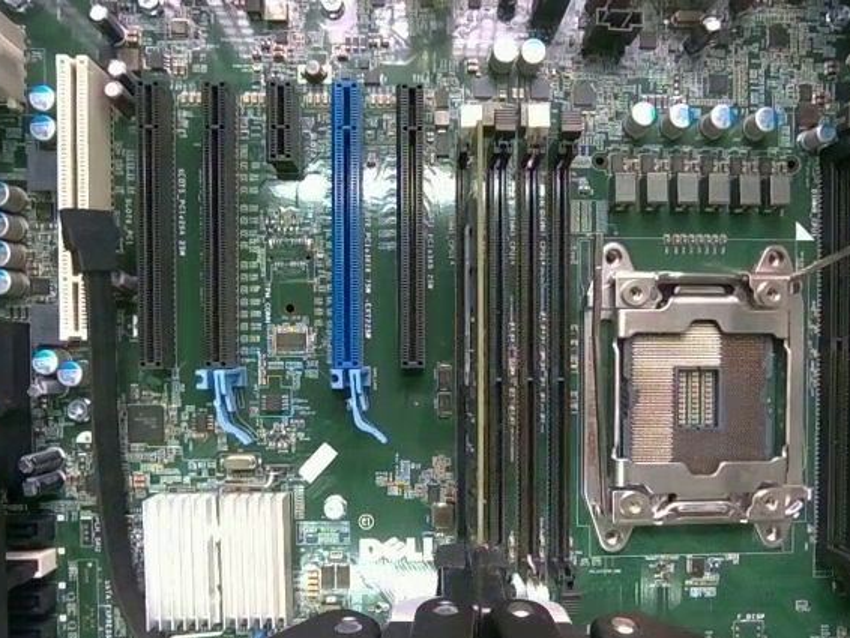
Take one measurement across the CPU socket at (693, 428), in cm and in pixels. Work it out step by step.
Physical size ≈ 8.3 cm
Edges: (689, 273), (696, 522)
Apparent size = √((696 - 689)² + (522 - 273)²) = 249 px
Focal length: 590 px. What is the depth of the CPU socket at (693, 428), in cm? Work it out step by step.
Depth = focal length · physical size / apparent size = 590 · 8.3 / 249 = 19.7 cm
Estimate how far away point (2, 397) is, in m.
0.17
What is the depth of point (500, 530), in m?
0.20
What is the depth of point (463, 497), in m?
0.20
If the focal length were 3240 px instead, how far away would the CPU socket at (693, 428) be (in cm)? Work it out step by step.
Depth = focal length · physical size / apparent size = 3240 · 8.3 / 249 = 108.0 cm
